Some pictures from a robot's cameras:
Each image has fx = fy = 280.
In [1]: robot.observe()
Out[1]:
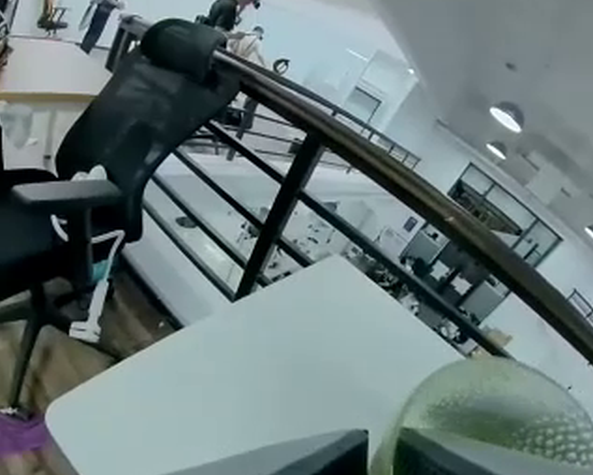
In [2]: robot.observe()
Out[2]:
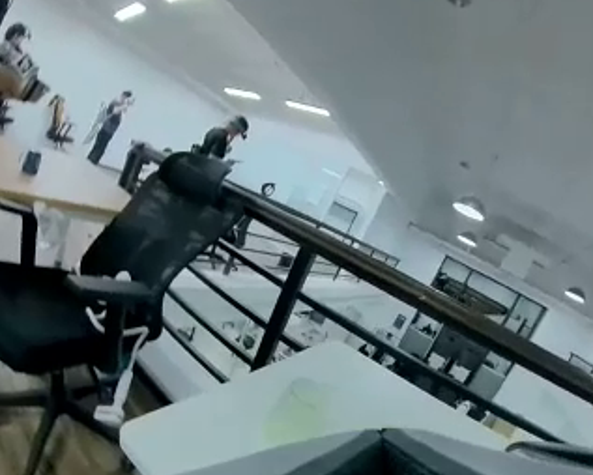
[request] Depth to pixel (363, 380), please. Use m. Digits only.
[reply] 0.58
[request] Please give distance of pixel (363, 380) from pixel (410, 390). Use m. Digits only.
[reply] 0.14
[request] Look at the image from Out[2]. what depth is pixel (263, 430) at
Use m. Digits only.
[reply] 0.35
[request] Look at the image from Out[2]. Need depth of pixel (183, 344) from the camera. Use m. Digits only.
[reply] 1.35
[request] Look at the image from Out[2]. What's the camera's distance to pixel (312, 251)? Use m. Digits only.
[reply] 1.00
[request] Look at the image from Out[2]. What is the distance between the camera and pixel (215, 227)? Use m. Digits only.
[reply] 1.09
